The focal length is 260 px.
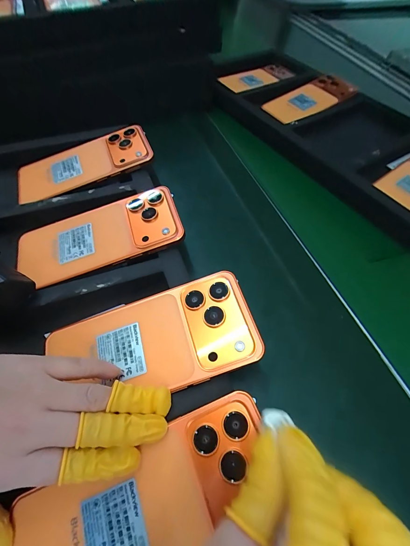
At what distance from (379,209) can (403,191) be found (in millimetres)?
62

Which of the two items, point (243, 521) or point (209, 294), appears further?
point (209, 294)

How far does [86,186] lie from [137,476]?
27.8 centimetres

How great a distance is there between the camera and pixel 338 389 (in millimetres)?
220

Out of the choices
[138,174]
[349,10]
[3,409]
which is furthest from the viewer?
[349,10]

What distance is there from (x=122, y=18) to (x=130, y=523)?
0.553m

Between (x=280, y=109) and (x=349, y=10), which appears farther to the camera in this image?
(x=349, y=10)

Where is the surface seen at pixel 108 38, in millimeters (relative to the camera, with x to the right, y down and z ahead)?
(-139, -338, 377)

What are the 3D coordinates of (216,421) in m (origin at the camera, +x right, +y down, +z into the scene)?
(0.008, 0.094, 0.167)

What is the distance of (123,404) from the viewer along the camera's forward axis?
0.533ft

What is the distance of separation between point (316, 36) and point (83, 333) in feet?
3.163

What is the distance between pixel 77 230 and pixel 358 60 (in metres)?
0.714

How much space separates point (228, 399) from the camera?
173 millimetres

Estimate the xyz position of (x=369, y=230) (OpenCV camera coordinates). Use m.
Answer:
(0.220, -0.057, 0.351)

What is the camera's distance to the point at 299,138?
375 mm

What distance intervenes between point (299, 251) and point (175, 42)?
13.64 inches

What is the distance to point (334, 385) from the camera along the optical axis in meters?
0.222

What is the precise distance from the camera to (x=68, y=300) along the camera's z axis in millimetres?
224

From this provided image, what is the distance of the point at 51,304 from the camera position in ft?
0.723

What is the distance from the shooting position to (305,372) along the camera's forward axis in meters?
0.225

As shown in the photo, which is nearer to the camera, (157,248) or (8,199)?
(157,248)

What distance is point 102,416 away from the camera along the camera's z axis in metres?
0.156

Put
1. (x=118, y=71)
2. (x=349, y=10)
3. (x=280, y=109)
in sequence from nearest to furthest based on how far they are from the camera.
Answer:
(x=118, y=71)
(x=280, y=109)
(x=349, y=10)
